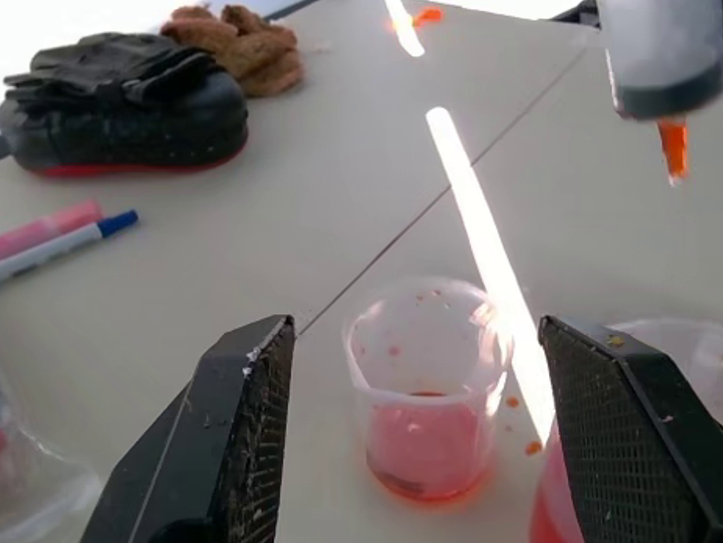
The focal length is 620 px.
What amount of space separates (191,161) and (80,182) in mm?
106

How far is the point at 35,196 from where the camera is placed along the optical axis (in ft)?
1.781

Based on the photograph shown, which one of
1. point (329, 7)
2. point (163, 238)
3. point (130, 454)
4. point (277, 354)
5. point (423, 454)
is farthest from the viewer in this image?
point (329, 7)

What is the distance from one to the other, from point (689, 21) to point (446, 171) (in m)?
0.337

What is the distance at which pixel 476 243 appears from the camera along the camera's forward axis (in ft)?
1.505

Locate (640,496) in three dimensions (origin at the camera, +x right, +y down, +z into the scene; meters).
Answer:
(0.032, 0.026, 0.069)

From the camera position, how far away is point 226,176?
55.3 centimetres

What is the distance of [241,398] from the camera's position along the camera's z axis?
0.071 metres

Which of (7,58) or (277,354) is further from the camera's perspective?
(7,58)

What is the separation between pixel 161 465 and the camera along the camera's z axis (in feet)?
0.209

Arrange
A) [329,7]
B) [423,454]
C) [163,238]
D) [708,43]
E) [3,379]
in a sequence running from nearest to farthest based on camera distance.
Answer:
[708,43]
[423,454]
[3,379]
[163,238]
[329,7]

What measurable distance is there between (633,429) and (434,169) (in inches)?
18.95

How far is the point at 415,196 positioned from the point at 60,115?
0.310 m

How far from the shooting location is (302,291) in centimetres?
42.9

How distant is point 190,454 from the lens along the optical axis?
64mm

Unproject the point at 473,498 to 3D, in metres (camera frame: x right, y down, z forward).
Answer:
(0.056, 0.113, 0.304)

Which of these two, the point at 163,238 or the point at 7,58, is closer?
the point at 163,238

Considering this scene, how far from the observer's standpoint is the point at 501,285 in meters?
0.422

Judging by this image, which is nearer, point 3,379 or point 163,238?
point 3,379

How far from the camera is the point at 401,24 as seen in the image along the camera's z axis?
2.656 feet

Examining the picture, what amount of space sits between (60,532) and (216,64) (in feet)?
1.436

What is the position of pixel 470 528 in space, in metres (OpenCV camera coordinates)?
(0.052, 0.123, 0.292)

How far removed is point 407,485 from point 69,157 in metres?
0.417
